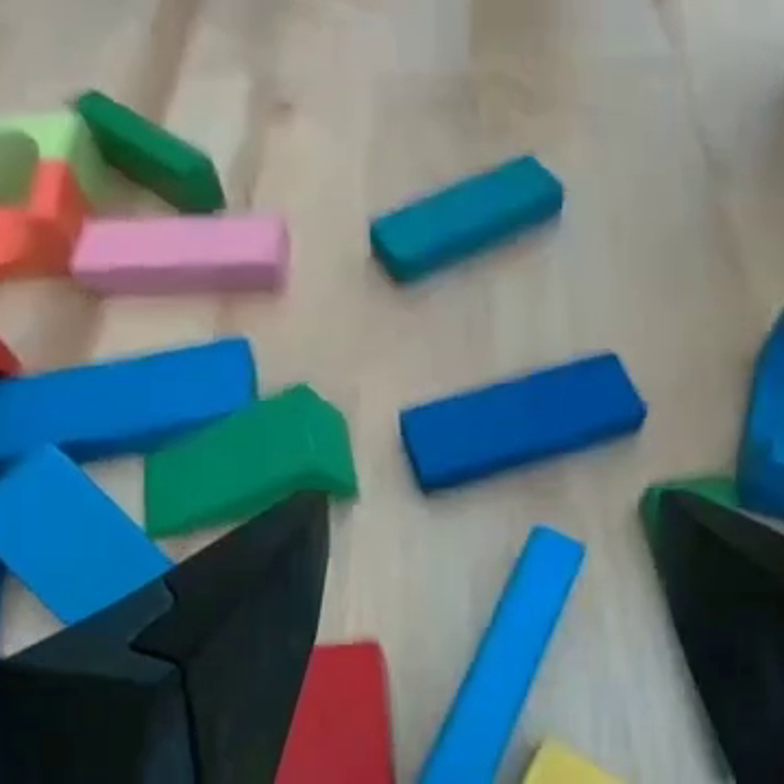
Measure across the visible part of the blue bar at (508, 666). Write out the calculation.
Real span ≈ 1.4 cm
Opposite edges: (477, 652), (533, 677)
Span in the image = sqrt((533 - 477)^2 + (677 - 652)^2) = 61 px
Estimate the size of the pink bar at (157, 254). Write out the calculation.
Real span ≈ 7.7 cm
Opposite edges: (75, 254), (288, 254)
Span in the image = 288 - 75 = 213 px
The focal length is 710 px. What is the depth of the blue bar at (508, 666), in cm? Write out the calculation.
Depth = focal length * real span / span in the image = 710 * 1.4 / 61 = 16.3 cm
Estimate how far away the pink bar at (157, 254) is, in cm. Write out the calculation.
Depth = focal length * real span / span in the image = 710 * 7.7 / 213 = 25.7 cm
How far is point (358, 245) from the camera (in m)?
0.272
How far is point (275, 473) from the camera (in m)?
0.199
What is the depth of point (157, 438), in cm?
21.8
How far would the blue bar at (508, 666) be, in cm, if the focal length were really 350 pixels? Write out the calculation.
Depth = focal length * real span / span in the image = 350 * 1.4 / 61 = 8.0 cm
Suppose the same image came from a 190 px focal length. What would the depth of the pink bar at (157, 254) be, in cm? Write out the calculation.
Depth = focal length * real span / span in the image = 190 * 7.7 / 213 = 6.9 cm
